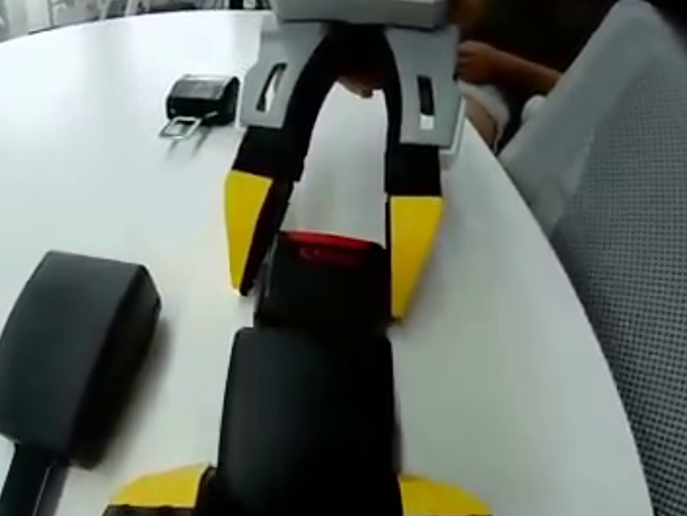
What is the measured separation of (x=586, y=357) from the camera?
6.89 inches

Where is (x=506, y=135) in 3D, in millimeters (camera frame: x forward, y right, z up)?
(868, 379, 281)

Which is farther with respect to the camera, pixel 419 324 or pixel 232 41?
pixel 232 41

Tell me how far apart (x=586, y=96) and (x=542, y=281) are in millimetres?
149

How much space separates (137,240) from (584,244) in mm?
265

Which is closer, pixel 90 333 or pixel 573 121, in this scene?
pixel 90 333

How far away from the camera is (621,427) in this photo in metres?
0.149

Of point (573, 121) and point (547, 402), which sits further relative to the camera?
point (573, 121)

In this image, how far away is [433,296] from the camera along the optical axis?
0.187m

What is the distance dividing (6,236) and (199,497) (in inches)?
7.48

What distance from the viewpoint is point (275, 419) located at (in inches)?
4.02

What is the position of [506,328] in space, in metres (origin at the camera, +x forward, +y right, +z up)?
(0.181, 0.077, -0.032)

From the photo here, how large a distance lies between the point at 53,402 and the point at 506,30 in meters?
0.991

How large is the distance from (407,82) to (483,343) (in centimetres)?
11.7

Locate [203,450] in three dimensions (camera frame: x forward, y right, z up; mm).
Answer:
(121, -46, -64)

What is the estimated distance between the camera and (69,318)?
11.6cm

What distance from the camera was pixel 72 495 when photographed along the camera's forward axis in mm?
98

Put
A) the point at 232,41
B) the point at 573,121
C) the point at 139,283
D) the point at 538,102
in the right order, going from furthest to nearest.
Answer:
the point at 538,102 → the point at 232,41 → the point at 573,121 → the point at 139,283

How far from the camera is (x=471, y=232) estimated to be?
0.226 metres

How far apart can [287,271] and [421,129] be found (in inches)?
3.14

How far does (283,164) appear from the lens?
0.170 meters

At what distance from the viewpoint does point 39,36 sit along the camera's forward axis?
1.649 ft

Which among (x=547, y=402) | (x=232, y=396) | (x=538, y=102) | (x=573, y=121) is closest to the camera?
(x=232, y=396)
